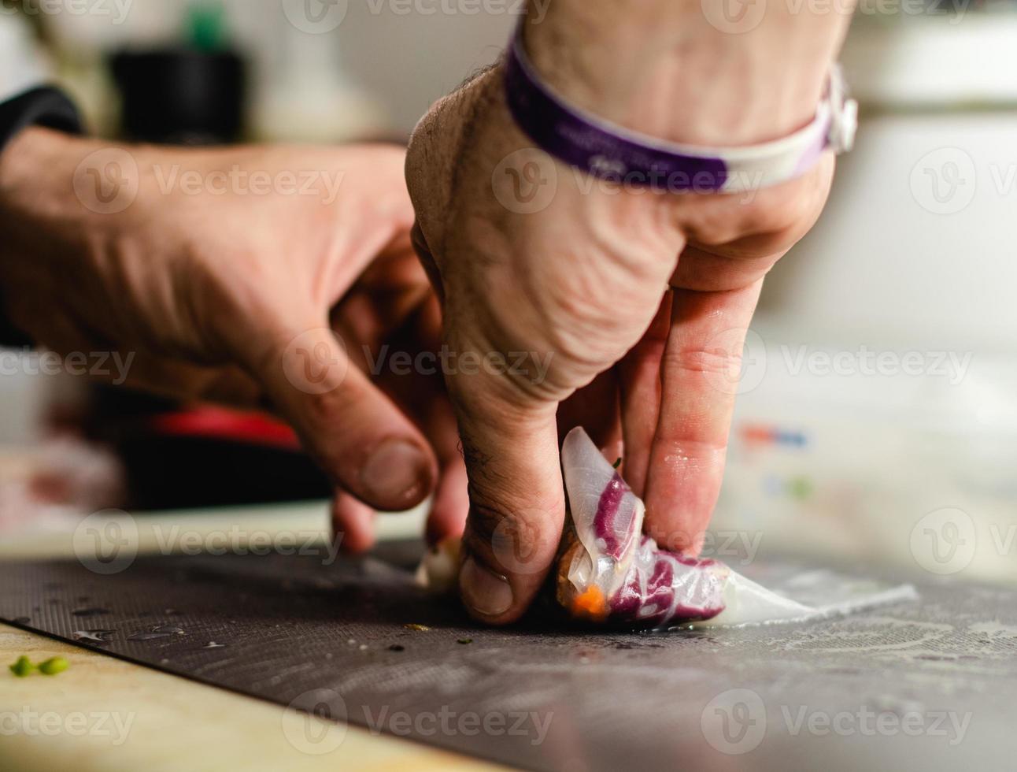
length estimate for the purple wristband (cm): 7.0
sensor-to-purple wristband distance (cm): 29.7
